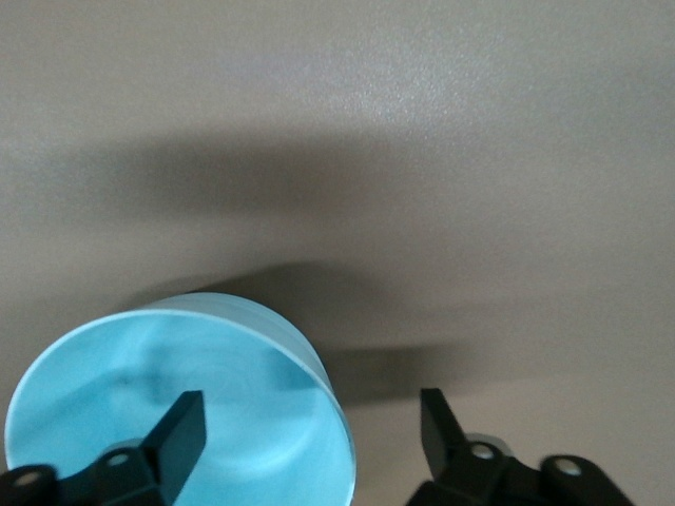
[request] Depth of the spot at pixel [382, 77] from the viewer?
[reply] Roughly 15 cm from the viewpoint.
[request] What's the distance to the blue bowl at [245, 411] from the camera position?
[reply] Depth: 19 cm.
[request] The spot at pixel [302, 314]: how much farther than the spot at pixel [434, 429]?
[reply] 4 cm more distance.
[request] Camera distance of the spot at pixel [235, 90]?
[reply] Maybe 15 cm.
